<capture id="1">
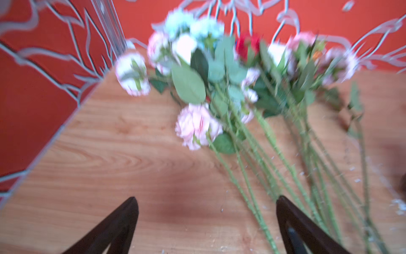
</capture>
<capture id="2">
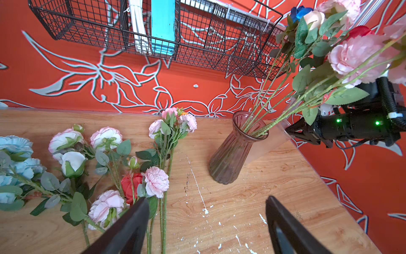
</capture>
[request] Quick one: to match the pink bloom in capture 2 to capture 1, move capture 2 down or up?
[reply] up
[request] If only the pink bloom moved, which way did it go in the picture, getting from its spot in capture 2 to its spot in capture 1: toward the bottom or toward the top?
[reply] toward the top
